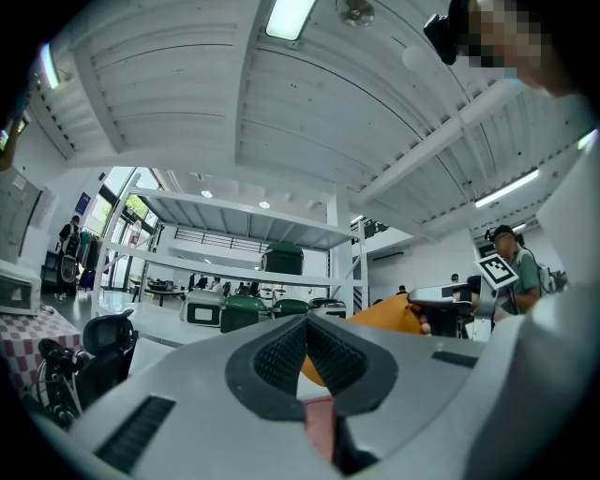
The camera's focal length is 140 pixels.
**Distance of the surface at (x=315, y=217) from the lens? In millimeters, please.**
4770 millimeters

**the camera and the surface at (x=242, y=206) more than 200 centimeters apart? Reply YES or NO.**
NO

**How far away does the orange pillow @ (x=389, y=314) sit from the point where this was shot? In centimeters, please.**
18.7 centimeters

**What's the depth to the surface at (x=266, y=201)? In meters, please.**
5.029 meters

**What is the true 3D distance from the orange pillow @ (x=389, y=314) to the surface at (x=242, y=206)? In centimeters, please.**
95.1 centimeters

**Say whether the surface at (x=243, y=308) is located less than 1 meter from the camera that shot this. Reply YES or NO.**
YES

